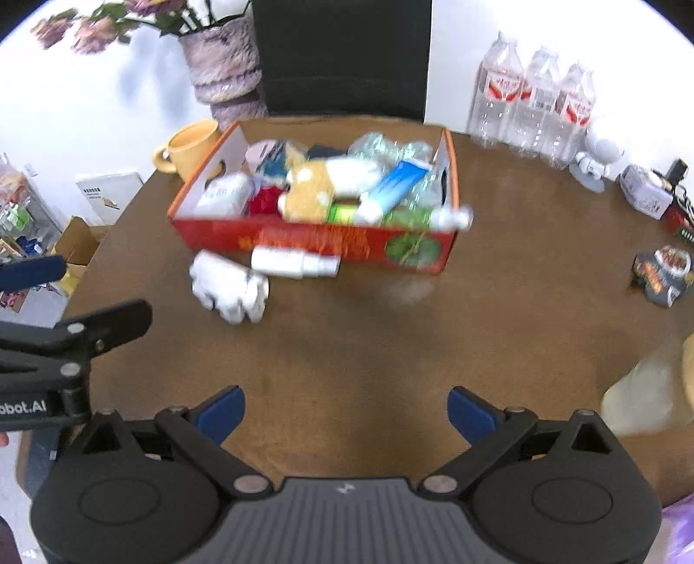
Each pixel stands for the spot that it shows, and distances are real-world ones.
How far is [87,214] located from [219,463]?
154.0cm

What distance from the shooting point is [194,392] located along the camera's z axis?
0.30 m

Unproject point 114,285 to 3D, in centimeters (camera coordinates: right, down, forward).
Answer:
(-34.1, -4.0, 37.8)

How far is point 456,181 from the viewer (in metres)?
0.33

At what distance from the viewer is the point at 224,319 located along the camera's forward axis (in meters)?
0.34

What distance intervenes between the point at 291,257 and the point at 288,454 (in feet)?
0.67

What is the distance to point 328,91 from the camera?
407 millimetres

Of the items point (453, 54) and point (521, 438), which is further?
point (453, 54)

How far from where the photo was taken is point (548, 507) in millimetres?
43

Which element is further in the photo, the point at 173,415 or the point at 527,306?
the point at 527,306

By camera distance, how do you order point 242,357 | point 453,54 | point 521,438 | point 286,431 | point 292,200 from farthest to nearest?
point 453,54
point 292,200
point 242,357
point 286,431
point 521,438

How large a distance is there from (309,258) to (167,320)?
18.9 centimetres

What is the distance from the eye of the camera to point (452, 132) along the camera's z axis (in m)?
0.51

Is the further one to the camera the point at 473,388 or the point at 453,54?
the point at 453,54

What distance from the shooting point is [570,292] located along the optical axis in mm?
340

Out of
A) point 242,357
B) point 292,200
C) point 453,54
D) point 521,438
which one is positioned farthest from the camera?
point 453,54

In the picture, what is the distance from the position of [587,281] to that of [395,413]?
1.040ft

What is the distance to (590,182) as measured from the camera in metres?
0.44

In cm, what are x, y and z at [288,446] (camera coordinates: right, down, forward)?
(-5.6, 12.3, 27.6)

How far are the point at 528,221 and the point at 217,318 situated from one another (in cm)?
43.3

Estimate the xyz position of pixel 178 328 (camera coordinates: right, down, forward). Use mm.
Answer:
(-199, 18, 339)

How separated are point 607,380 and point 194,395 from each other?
18.32 inches

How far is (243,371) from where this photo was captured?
1.025 feet
